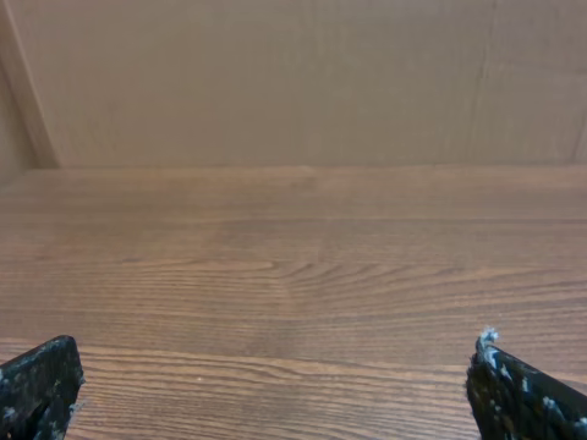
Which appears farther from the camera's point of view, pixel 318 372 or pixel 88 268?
pixel 88 268

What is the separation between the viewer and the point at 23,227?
505mm

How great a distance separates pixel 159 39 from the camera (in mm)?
562

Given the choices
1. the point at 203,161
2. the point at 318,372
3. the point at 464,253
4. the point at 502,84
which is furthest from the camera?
the point at 203,161

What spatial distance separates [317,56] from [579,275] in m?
0.403

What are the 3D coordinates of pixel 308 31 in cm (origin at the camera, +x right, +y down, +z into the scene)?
(2.0, -25.5, 53.6)

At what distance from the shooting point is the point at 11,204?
570 mm

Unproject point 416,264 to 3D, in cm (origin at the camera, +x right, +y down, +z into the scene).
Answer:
(12.1, 4.4, 39.6)

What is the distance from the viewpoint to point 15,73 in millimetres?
612

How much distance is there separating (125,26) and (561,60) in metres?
0.594

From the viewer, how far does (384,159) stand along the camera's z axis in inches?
24.10

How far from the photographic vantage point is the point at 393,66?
54.7 cm

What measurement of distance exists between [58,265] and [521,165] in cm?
62.3

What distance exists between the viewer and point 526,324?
32.2 centimetres

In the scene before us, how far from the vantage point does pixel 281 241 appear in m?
0.446

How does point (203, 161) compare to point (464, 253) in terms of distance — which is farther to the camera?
point (203, 161)

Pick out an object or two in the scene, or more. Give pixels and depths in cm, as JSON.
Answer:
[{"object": "cardboard wall", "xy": [303, 73], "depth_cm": 56.4}]
